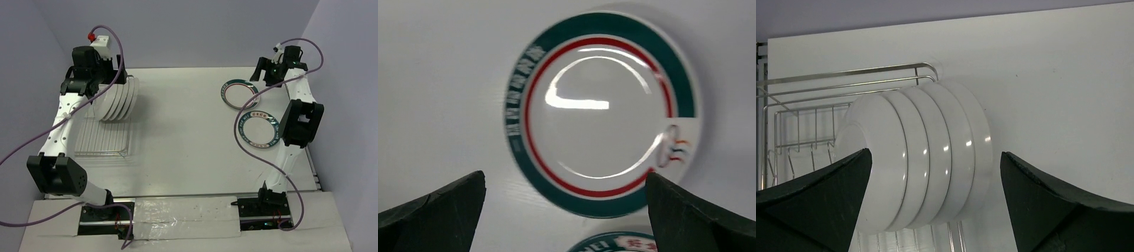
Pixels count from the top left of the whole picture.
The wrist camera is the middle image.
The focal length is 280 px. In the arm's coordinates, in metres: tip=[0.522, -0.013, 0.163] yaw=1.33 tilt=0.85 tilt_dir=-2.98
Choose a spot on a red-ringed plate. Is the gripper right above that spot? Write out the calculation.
Red-ringed plate: at (600, 113)
Going straight down, the gripper lands at: (627, 147)
Error right in the picture ≈ -0.028 m
Error up in the picture ≈ 0.033 m
Picture right, in the arm's axes = (cos(yaw), sin(yaw)) = (cos(1.33), sin(1.33)) = (0.238, 0.971)
Picture up, in the arm's axes = (-sin(yaw), cos(yaw)) = (-0.971, 0.238)
Move = error right × picture right + error up × picture up = -0.028 × (0.238, 0.971) + 0.033 × (-0.971, 0.238) = (-0.039, -0.019) m
New position = tip + move = (0.522, -0.013) + (-0.039, -0.019) = (0.483, -0.032) m
Distance to move = √((-0.039)² + (-0.019)²) = 0.043 m
Lined up (within 0.02 m)? 0.043 ≥ 0.02, so no
